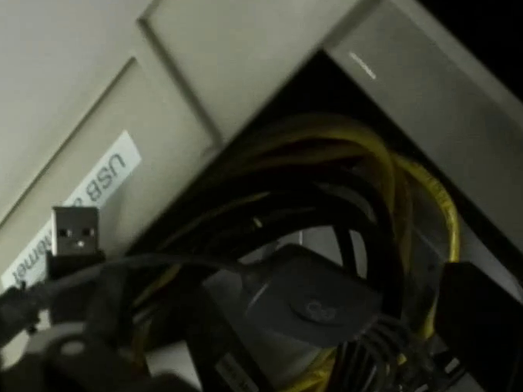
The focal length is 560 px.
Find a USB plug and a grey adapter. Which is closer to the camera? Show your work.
USB plug: at (74, 232), depth ≈ 17.9 cm
Grey adapter: at (313, 295), depth ≈ 20.0 cm
Compare the depths: 17.9 < 20.0
Closer: USB plug
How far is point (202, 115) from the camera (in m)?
0.168
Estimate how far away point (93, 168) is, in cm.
19.2
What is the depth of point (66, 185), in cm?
19.9
